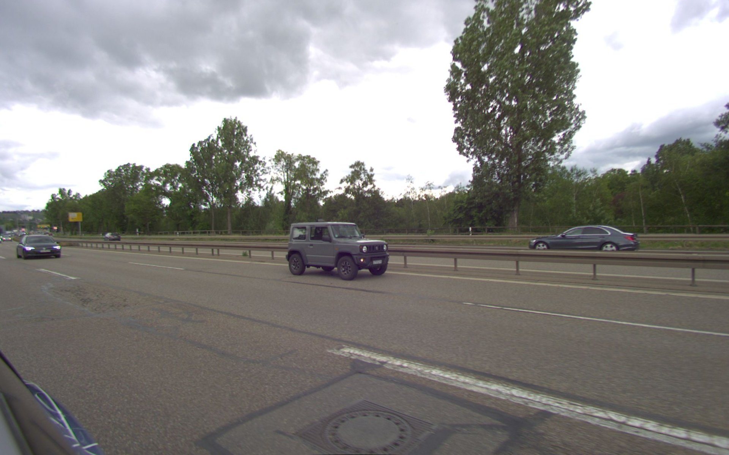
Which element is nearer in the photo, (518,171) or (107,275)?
(107,275)

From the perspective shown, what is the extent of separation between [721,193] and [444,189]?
23511mm

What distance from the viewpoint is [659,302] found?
7020 millimetres

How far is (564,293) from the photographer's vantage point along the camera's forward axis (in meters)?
8.03

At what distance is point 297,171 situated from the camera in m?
51.8

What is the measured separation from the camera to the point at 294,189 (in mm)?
49669

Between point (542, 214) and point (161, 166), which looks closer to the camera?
point (542, 214)

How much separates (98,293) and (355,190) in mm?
39517

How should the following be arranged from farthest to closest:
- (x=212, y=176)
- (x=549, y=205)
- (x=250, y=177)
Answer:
(x=250, y=177) > (x=212, y=176) > (x=549, y=205)

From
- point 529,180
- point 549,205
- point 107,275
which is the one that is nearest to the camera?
point 107,275

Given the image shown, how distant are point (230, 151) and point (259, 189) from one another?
25.3 feet

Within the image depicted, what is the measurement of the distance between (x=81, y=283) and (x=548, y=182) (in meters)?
32.0

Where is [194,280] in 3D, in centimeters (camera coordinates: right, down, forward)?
(-484, 157, 1120)

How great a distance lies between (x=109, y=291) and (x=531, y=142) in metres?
29.7

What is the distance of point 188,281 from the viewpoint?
36.7 ft

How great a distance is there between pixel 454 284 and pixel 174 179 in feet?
258

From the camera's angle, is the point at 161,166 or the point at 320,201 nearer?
the point at 320,201

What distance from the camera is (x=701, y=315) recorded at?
6017 mm

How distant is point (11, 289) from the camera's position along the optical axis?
9.91m

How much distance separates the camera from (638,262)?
29.9 feet

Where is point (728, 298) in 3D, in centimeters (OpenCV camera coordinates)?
(708, 135, 725)

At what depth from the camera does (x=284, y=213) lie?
54847 mm

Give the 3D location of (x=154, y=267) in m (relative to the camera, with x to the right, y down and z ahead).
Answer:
(-8.75, 1.71, 16.21)
